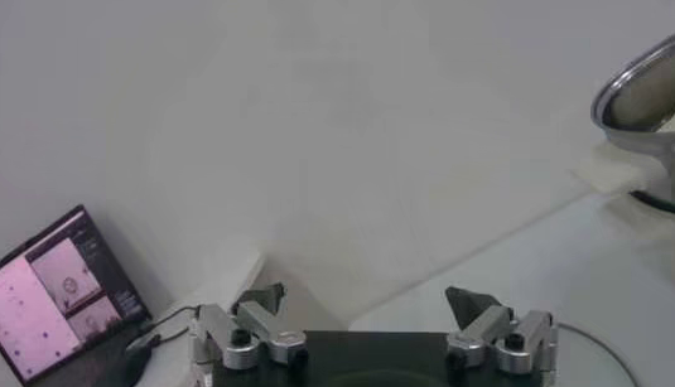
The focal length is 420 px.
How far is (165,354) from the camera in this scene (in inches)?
22.56

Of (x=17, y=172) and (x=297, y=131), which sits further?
(x=17, y=172)

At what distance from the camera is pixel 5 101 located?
2.417 feet

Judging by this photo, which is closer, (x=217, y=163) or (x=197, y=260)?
(x=217, y=163)

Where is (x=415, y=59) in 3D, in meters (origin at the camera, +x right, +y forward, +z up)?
(0.122, 0.642, 0.208)

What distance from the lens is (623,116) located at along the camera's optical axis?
16.15 inches

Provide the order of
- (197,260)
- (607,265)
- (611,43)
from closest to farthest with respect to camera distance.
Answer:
(607,265) → (611,43) → (197,260)

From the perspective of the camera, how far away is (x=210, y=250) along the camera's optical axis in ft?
2.571

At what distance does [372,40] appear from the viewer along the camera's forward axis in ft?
2.099

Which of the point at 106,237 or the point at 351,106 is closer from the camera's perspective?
the point at 351,106

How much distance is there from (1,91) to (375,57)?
0.650m

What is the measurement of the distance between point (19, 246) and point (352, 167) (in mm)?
657

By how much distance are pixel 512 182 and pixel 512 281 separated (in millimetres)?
173

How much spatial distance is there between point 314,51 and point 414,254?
0.386 metres

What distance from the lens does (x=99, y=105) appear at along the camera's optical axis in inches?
28.34

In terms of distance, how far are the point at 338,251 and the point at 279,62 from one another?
13.44 inches

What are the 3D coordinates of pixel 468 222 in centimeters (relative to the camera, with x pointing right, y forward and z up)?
(22.8, 71.4, -5.0)

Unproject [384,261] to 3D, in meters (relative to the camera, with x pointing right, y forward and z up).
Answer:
(0.085, 0.753, -0.123)

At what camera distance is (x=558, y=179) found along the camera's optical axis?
0.675m

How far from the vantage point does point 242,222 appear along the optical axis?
29.89 inches

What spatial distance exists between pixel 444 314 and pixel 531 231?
20.7cm

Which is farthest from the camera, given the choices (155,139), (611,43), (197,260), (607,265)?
(197,260)

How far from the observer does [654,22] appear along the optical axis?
23.01 inches
